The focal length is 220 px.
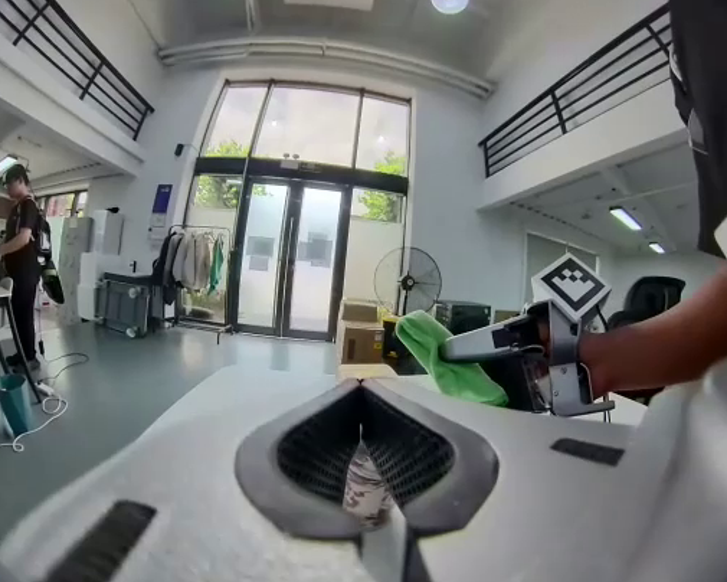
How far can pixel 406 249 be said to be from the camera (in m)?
2.86

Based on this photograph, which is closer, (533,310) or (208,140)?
(533,310)

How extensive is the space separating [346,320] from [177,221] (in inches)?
119.63

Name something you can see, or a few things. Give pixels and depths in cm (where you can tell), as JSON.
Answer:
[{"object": "cloth", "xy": [462, 381], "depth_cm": 22.6}, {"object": "patterned cup", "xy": [364, 481]}]

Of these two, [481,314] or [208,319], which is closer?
[481,314]

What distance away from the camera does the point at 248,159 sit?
2.89 m

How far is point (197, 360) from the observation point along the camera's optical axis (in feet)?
6.51

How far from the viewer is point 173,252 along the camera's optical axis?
2.29 m

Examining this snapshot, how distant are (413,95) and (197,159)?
13.354 ft

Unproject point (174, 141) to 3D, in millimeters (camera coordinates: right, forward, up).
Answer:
(-3121, 2362, 2399)

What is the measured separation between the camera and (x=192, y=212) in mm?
2846

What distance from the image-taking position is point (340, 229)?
10.798ft

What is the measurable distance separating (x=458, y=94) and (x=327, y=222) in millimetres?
3766

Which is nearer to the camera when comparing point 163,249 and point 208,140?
point 163,249

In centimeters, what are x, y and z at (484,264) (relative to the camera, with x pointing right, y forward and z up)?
(205.8, 340.1, 42.7)

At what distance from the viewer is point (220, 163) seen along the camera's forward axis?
2813mm

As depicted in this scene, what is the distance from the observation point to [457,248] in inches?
129.69

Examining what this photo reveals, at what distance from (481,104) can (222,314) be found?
20.704ft
